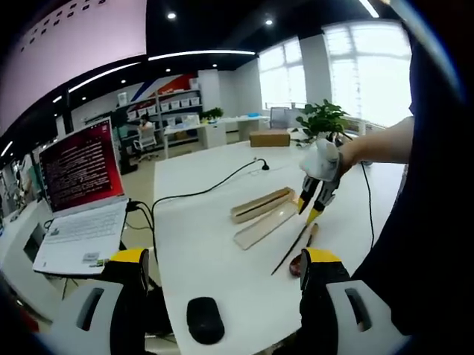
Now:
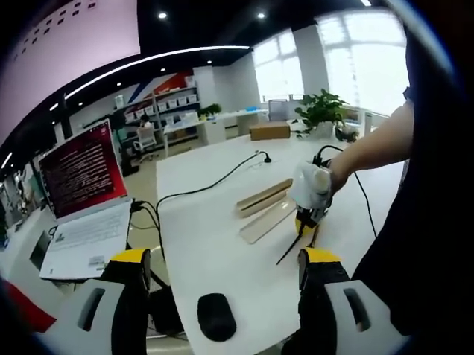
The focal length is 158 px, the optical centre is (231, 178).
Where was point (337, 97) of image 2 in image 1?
[338, 107]
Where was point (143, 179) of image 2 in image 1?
[141, 179]
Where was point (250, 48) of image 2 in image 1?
[255, 54]
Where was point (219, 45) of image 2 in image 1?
[225, 50]
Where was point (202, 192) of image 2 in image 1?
[199, 195]
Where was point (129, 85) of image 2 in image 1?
[133, 84]
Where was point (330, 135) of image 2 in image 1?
hidden
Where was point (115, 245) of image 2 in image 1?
[110, 243]
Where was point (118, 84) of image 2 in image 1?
[123, 81]
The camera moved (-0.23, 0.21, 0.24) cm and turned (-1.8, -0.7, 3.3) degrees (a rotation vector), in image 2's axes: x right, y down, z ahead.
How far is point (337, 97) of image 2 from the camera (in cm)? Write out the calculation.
In image 1: (338, 107)
Lens distortion: too large to triangulate
Depth by eye ≈ 85.6 cm
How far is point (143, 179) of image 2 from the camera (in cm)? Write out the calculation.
In image 1: (141, 179)
Lens distortion: too large to triangulate
Depth by eye ≈ 293.1 cm
